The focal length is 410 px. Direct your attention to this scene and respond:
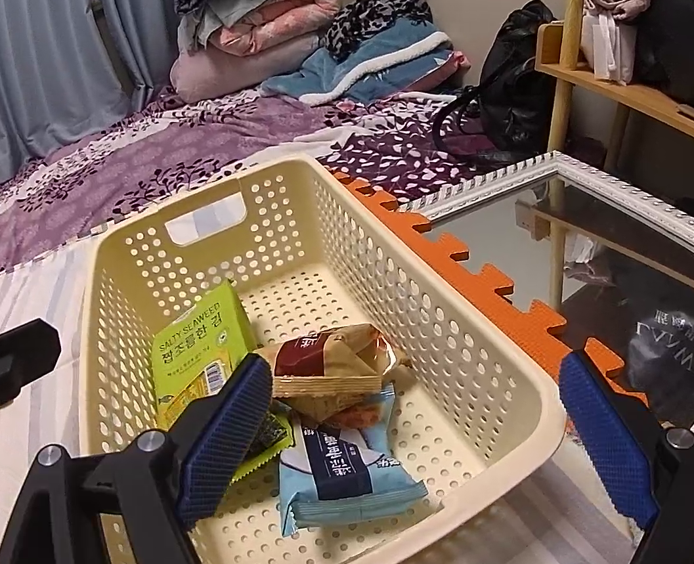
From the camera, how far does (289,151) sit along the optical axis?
0.826 meters

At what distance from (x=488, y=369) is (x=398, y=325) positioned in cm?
8.3

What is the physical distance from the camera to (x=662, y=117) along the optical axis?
34.6 centimetres

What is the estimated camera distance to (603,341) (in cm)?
27.0

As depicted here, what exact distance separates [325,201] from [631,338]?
0.268 metres

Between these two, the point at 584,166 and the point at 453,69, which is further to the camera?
the point at 453,69

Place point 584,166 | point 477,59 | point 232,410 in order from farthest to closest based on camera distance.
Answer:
point 477,59 → point 584,166 → point 232,410

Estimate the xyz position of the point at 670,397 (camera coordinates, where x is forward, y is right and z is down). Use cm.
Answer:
(21.4, 22.6, 9.1)

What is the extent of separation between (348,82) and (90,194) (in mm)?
756

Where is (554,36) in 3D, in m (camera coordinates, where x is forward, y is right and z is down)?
(0.451, 0.291, -0.358)

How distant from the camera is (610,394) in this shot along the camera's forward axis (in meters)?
0.079

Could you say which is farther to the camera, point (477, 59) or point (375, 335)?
point (477, 59)

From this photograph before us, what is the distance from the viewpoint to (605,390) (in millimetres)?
81

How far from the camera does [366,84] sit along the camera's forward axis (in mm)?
1016

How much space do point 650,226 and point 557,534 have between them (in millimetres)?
362

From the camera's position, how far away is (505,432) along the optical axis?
171 mm

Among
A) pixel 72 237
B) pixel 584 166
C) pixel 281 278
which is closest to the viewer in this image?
pixel 281 278

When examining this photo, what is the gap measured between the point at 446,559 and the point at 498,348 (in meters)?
0.125

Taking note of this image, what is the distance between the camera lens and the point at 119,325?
25.1cm

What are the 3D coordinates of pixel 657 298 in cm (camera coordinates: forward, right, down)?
(28.5, 27.6, 2.2)

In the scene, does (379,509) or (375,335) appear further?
(375,335)

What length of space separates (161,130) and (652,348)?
4.284ft

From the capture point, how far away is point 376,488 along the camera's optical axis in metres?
0.179
